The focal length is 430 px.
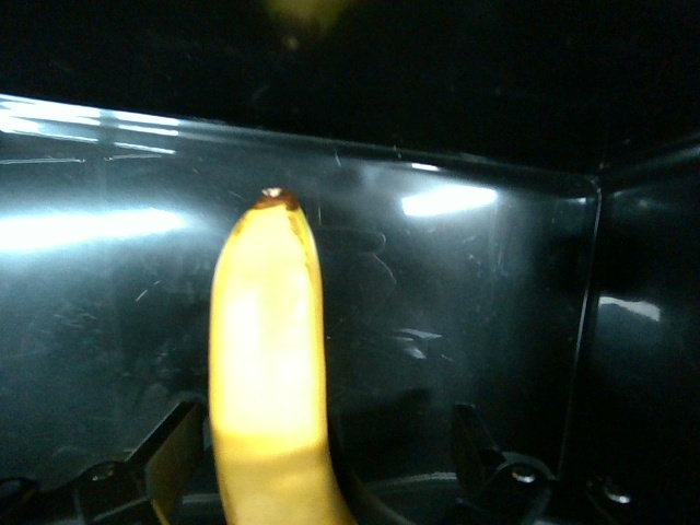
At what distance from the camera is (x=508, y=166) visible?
0.166m

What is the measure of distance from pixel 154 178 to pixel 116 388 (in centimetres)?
8.1

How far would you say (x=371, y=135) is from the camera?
153 millimetres

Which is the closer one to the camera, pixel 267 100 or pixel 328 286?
pixel 267 100

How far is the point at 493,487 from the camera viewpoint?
0.100m

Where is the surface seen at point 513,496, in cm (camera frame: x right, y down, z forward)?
(3.7, 5.3, 9.7)

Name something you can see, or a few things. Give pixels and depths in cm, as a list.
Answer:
- box wall (482, 272): 16.8 cm
- banana (268, 361): 12.4 cm

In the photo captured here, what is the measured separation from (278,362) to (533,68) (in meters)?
0.101

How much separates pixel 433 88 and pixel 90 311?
0.144 metres

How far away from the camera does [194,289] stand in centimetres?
16.0

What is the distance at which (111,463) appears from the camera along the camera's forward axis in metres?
0.109

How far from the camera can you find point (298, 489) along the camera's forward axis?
0.413ft

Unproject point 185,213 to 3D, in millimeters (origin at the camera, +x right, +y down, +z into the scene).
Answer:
(-63, -20, 159)

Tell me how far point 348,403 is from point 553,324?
8.9cm

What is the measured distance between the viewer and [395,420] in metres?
0.169

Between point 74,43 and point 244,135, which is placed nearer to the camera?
point 74,43

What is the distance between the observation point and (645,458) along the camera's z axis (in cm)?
14.4

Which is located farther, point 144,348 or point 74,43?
point 144,348
